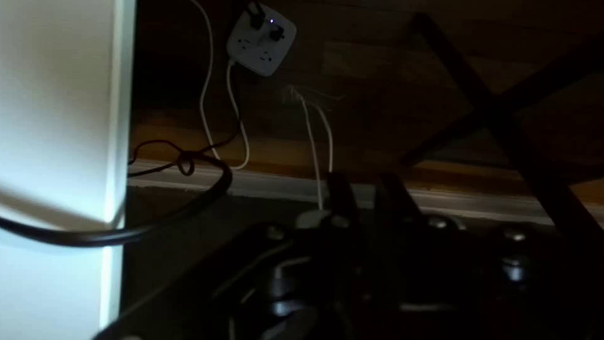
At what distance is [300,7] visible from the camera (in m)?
0.809

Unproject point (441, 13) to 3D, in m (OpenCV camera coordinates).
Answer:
(0.250, -0.281, 0.830)

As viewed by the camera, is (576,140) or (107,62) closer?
(107,62)

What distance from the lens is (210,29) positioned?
2.645 ft

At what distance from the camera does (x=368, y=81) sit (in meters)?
0.860

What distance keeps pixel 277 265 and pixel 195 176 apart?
717 millimetres

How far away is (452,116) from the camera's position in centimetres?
89.5

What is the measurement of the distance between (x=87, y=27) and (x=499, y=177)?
0.919 metres

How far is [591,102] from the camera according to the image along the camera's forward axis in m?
0.922

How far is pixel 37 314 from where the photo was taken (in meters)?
0.145

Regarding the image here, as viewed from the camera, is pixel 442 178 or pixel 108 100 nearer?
pixel 108 100

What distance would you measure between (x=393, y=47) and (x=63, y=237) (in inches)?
31.05

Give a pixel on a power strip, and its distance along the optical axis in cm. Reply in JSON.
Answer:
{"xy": [262, 41], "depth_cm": 80.0}

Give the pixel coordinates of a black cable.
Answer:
[77,237]

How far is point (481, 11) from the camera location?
835 millimetres

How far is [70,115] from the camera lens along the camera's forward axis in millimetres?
131

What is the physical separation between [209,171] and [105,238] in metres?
0.722

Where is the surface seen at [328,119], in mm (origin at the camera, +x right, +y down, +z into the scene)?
(50, -97, 874)
